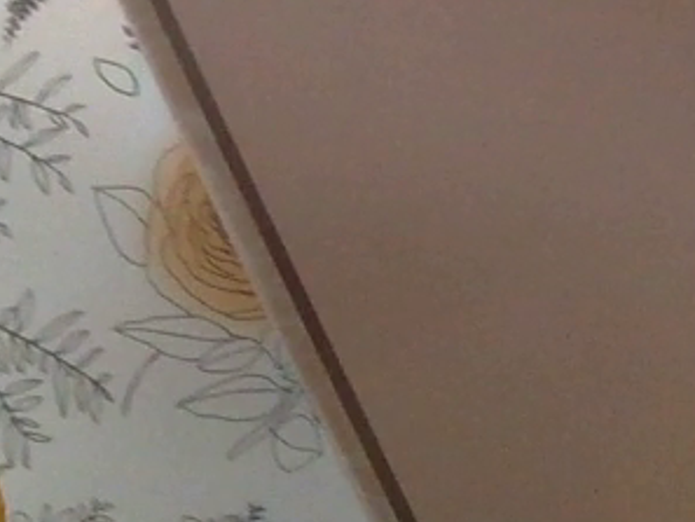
Q1. does the point at (277, 85) exceed 20 cm in distance from the camera
Return a boolean.
A1. false

Q2. closest to cam between the point at (132, 438) and the point at (614, 263)?
A2. The point at (614, 263) is in front.

Q3. What's the distance to the pink box near (614, 284) from the camera position?
A3. Somewhere near 10.3 cm.

